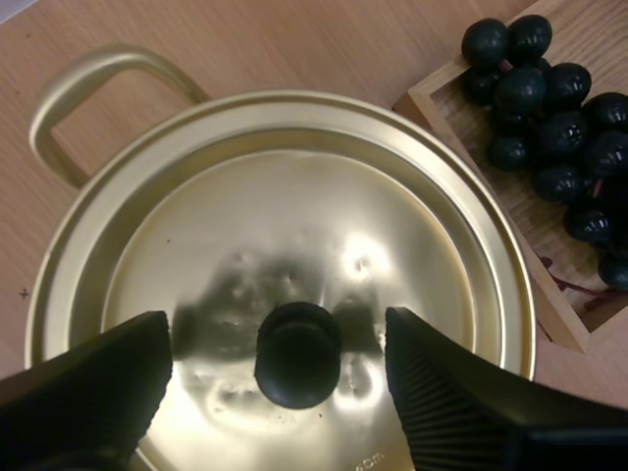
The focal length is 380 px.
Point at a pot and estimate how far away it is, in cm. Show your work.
Pixel: (256, 203)
Edges: (46, 256), (523, 265)
Size in the image = sqrt((523 - 46)**2 + (265 - 256)**2) = 477 px
Real size ~ 16.0 cm
Depth = focal length * real size / size in the image = 380 * 16.0 / 477 = 12.7 cm
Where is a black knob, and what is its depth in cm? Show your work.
Pixel: (299, 339)
Edges: (295, 408), (301, 303)
Size in the image = sqrt((301 - 295)**2 + (408 - 303)**2) = 105 px
Real size ~ 3.1 cm
Depth = focal length * real size / size in the image = 380 * 3.1 / 105 = 11.2 cm
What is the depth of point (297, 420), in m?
0.129
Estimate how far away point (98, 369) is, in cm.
8.2
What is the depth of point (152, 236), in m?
0.129
